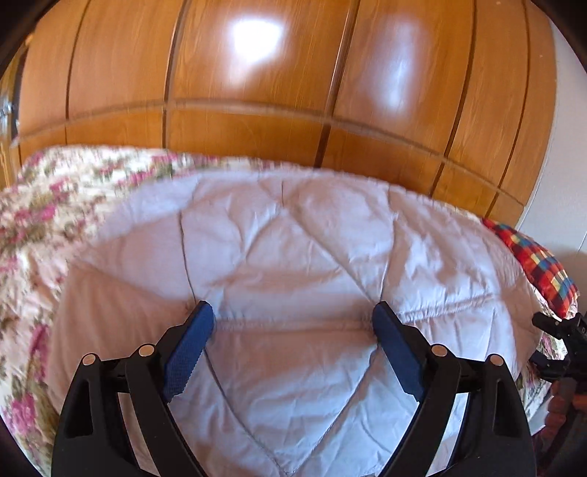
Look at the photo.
### How far from the camera would you say the point at 484,219 is?
551 mm

### Say which is more distant from the camera: the point at 195,140 or the wooden wardrobe located at 257,73.
the point at 195,140

### Distance between the wooden wardrobe located at 257,73 and the point at 484,219 please
791 mm

### Looking at this photo, is the point at 191,76 or the point at 260,419 farther from where the picture was taken?
the point at 191,76

